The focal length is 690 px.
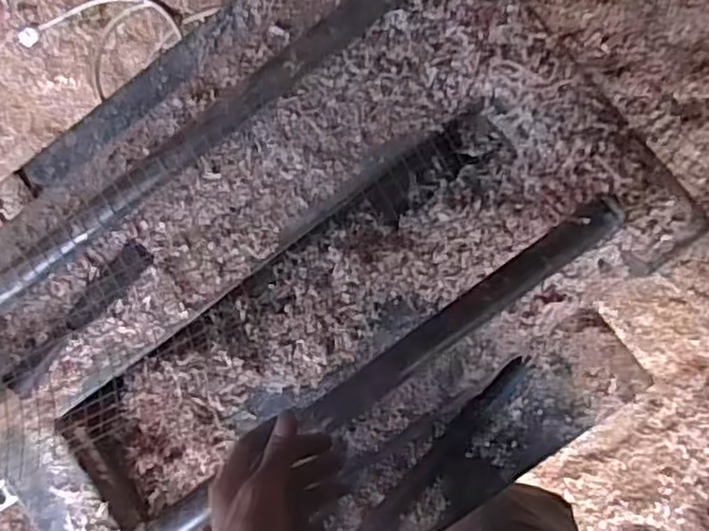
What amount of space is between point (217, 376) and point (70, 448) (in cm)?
15.4

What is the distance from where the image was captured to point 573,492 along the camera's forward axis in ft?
4.125

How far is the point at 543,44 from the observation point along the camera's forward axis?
2.034ft

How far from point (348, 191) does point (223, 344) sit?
197 mm

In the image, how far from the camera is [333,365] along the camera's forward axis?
67.4 cm

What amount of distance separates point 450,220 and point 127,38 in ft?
3.552

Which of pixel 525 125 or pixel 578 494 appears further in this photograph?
pixel 578 494

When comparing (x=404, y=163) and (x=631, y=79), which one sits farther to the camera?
(x=631, y=79)

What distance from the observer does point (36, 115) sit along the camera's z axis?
59.20 inches

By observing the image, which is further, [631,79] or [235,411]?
[631,79]

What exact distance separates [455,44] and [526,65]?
0.064 metres

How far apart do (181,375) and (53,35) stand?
115.4 cm

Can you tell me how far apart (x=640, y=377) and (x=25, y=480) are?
24.84 inches

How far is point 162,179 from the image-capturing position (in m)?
0.606

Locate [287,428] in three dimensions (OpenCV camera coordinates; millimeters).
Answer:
(-48, 113, 470)

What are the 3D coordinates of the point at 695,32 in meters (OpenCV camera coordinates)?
(0.605, -0.417, 1.283)

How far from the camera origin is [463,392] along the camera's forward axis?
67.2 centimetres

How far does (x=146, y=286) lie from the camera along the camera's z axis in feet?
2.076

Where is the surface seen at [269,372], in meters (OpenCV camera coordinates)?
(-0.086, 0.107, 0.676)

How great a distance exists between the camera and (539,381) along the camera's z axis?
0.771 metres

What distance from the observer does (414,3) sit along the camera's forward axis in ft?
2.032
